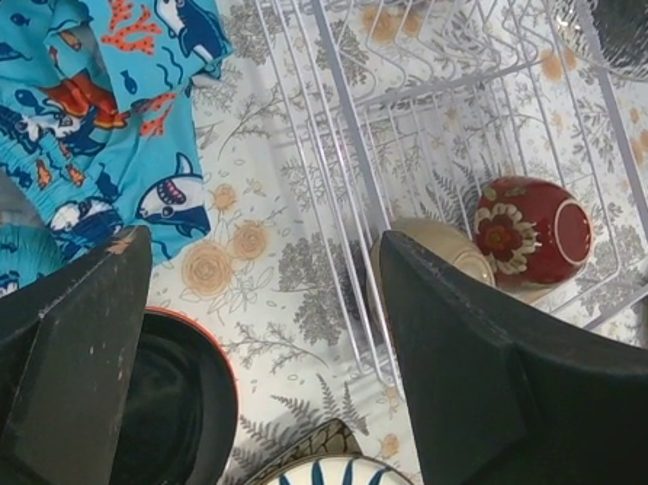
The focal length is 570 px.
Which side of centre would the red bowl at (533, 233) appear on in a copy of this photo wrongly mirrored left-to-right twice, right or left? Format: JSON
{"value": "right"}
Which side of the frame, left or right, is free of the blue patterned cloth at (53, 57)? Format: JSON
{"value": "right"}
